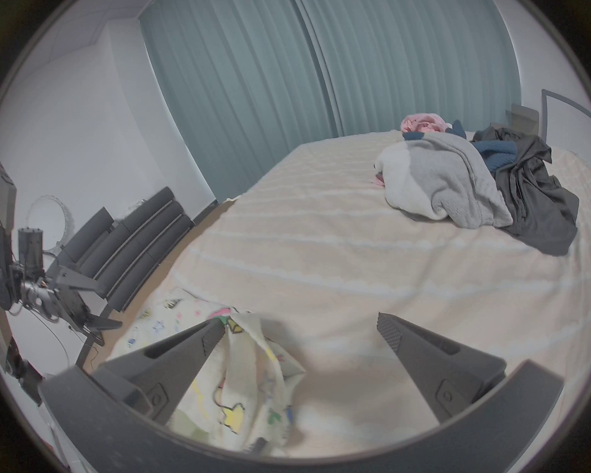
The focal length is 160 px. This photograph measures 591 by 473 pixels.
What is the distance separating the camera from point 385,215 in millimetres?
265

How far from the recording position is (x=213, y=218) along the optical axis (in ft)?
5.79

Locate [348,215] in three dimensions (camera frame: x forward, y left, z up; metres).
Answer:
(0.299, -0.101, 0.040)

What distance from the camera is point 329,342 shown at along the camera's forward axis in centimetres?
14.6

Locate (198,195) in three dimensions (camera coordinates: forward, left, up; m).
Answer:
(1.763, 1.166, 0.491)

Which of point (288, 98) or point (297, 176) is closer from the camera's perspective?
point (297, 176)

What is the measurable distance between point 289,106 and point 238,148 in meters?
0.68

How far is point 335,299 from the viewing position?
18.4 centimetres

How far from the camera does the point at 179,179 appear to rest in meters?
1.52

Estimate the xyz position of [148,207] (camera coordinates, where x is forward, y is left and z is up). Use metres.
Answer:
(1.230, 1.412, 0.285)

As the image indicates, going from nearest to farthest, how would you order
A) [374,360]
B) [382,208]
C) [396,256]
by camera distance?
1. [374,360]
2. [396,256]
3. [382,208]

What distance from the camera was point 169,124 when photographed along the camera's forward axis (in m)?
1.28

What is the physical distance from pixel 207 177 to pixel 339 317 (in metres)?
2.16

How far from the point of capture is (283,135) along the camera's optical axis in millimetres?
1315

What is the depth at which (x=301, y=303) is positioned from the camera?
0.19m

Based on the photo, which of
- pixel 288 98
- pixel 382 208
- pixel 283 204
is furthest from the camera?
pixel 288 98

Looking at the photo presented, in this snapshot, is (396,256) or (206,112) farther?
(206,112)

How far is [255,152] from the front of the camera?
4.917 ft

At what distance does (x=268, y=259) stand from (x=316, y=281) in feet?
0.33

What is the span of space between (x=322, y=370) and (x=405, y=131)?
56.6cm

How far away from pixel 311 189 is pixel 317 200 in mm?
66

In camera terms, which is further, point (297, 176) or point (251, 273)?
point (297, 176)

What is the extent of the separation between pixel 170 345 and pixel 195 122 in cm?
202.6
